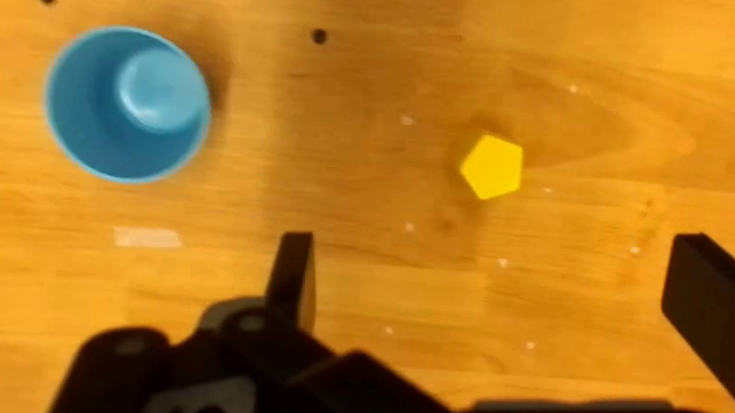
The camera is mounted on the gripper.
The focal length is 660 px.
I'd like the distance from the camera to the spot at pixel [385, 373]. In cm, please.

About 9.4 centimetres.

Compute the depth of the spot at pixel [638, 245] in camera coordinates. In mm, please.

About 451 millimetres.

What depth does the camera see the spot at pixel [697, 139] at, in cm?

About 43.6 centimetres.

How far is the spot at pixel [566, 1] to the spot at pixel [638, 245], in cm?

About 17.3 centimetres.

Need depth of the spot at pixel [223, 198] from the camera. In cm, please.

About 42.2 centimetres.

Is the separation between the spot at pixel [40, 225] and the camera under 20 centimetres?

No.

